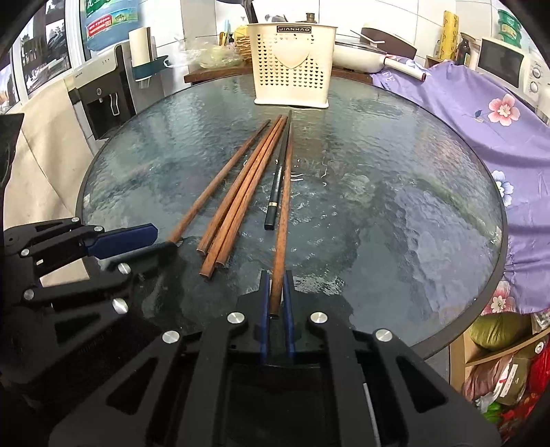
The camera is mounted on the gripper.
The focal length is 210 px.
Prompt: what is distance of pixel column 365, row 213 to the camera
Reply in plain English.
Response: Relative to the camera, pixel column 365, row 213 sits at a depth of 6.8 inches.

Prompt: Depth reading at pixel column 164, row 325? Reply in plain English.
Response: Measured from the camera, pixel column 164, row 325 is 4.4 inches away.

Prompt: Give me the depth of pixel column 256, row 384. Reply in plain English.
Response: From the lens, pixel column 256, row 384 is about 3.6 inches away.

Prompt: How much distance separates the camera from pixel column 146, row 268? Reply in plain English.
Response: The range from the camera to pixel column 146, row 268 is 4.3 inches.

